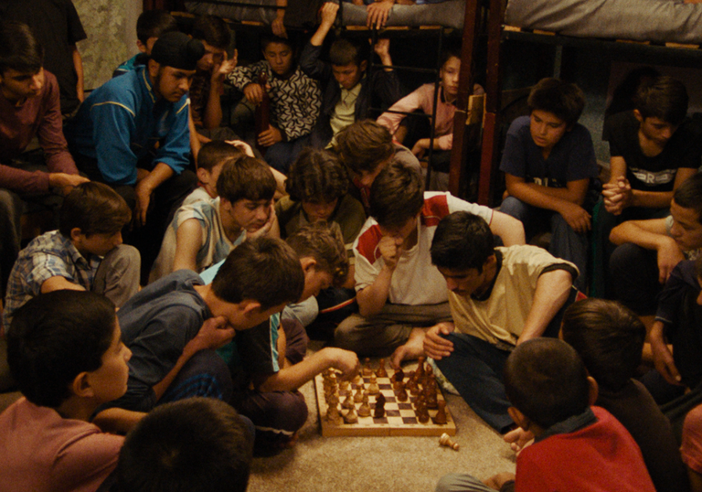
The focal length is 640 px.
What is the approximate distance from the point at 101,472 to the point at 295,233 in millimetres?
1300

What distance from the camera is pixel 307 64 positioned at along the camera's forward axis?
15.5 ft

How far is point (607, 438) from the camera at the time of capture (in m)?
1.65

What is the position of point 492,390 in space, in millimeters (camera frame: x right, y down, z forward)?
(587, 602, 2641)

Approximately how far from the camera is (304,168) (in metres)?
3.26

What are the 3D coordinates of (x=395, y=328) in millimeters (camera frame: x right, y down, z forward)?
(223, 416, 3193)

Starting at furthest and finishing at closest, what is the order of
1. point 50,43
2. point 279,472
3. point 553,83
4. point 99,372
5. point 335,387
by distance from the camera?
point 50,43, point 553,83, point 335,387, point 279,472, point 99,372

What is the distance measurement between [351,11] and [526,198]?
1.87 metres

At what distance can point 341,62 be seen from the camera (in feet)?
14.7

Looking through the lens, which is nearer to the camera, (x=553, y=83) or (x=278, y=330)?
(x=278, y=330)

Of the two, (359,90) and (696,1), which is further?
(359,90)

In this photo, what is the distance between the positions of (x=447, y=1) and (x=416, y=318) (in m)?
2.15

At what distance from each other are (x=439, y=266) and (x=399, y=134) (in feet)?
7.58

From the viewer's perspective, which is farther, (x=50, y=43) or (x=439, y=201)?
(x=50, y=43)

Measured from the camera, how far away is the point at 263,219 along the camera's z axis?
301 centimetres

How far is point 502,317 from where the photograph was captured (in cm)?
270

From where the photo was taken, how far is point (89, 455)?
153cm

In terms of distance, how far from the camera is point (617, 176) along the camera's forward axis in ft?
11.7

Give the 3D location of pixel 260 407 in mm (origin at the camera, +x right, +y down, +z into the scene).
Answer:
(-332, 595, 2342)

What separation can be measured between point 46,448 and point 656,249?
9.14ft

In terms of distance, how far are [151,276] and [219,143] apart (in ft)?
2.66

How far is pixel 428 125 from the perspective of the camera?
474cm

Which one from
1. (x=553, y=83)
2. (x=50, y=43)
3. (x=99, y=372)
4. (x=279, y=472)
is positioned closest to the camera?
(x=99, y=372)
